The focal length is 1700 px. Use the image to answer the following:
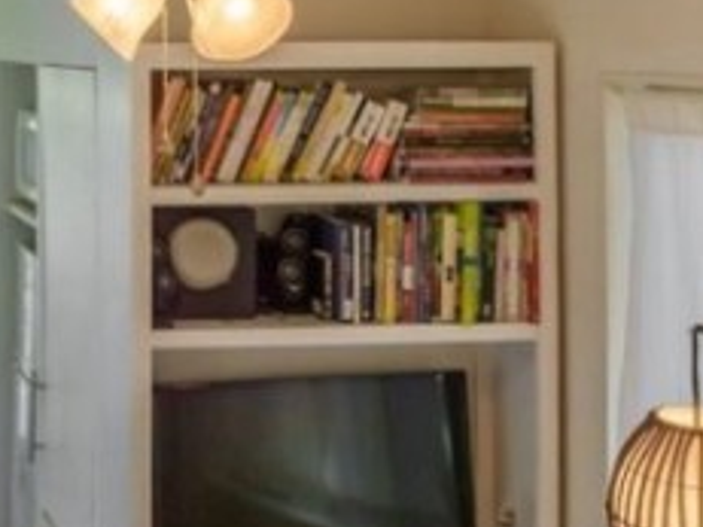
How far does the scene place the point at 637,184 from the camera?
3.42 metres

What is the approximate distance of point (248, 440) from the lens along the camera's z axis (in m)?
3.71

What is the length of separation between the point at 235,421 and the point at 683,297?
1.01 metres

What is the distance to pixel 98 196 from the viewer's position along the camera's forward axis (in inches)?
151

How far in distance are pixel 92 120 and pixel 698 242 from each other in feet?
4.73

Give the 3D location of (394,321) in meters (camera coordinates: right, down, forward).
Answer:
(0.09, 0.13, 3.72)

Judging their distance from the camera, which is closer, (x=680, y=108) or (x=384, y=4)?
(x=680, y=108)

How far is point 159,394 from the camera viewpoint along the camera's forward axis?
12.0 feet

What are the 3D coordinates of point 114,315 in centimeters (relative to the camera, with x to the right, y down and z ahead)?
(-51, 11, 368)

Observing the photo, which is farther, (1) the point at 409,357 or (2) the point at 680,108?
(1) the point at 409,357

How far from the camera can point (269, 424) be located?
3725 millimetres

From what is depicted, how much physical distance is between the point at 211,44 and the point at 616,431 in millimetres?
1292

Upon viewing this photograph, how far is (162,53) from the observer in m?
3.51

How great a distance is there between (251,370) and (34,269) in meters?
1.19

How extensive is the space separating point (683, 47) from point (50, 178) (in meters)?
1.85

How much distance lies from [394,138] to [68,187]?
948mm

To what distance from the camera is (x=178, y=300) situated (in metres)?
3.66

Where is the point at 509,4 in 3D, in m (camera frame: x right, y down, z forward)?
(0.34, -0.57, 3.90)

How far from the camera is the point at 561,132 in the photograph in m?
3.75

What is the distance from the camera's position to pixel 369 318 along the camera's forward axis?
12.1ft
